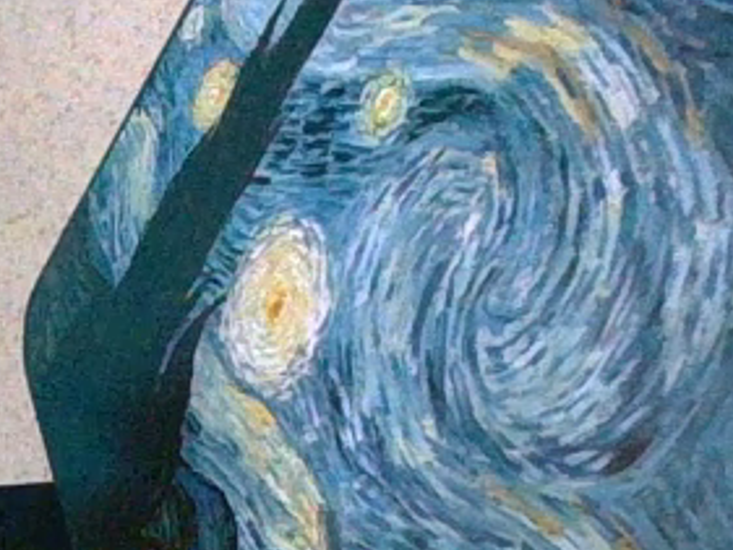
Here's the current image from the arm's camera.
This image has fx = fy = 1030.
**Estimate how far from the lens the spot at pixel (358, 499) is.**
About 4 inches from the camera.

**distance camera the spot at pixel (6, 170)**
That's 17 inches.

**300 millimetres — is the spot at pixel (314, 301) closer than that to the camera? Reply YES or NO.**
YES

